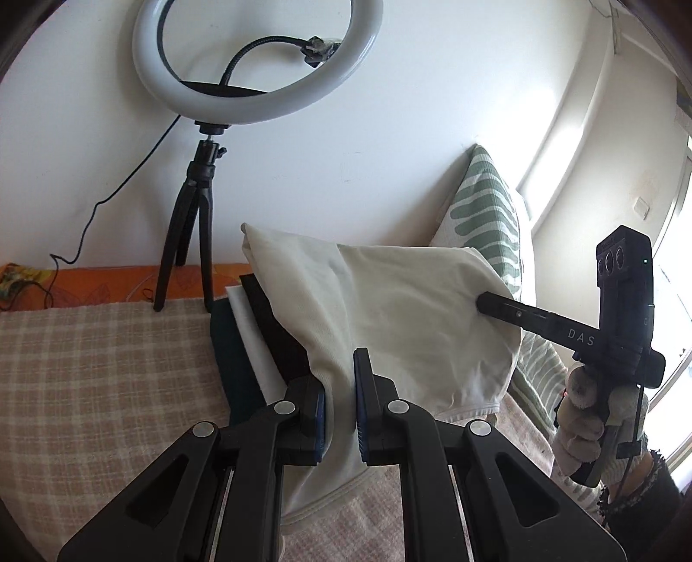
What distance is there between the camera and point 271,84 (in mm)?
246

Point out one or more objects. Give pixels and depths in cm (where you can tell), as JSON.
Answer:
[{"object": "beige checked cover", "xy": [108, 367]}, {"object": "folded cream-white garment", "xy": [389, 311], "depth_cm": 18.4}, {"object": "green-striped pillow", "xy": [488, 216], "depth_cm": 55.2}, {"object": "small tripod", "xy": [207, 216], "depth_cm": 25.9}]

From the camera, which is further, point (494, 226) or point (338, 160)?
point (494, 226)

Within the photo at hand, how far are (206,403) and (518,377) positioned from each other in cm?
60.7

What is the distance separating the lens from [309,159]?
36.9 centimetres

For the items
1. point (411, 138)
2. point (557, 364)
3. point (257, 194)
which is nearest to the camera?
point (257, 194)

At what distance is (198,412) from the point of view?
20.8 cm

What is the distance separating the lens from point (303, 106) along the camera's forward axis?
0.210m

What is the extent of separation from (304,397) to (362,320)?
0.285ft

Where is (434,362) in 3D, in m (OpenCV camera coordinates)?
(0.065, 0.053, 0.174)

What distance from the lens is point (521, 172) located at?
0.808 m

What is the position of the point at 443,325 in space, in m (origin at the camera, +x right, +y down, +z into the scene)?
(0.079, 0.030, 0.192)

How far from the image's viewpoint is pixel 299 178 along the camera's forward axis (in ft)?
1.259

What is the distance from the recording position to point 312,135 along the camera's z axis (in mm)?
341

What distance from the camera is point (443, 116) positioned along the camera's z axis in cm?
43.2

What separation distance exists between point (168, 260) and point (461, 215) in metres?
0.600

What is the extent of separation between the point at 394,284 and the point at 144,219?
32.5cm

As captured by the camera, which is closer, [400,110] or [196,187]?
[196,187]
